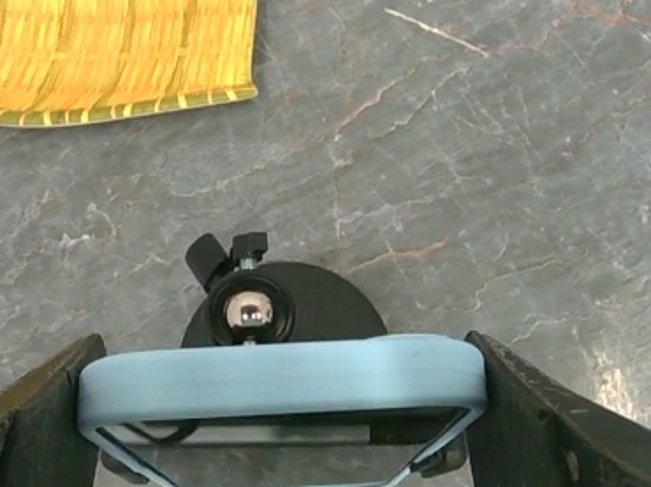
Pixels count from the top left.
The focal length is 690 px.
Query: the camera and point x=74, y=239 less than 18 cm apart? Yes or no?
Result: No.
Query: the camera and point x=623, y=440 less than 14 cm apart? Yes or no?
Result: Yes.
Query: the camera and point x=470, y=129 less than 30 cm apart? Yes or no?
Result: No.
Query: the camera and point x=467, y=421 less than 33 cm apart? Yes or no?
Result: Yes.
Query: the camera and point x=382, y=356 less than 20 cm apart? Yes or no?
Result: Yes.
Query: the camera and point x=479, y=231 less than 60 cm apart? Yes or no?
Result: Yes.
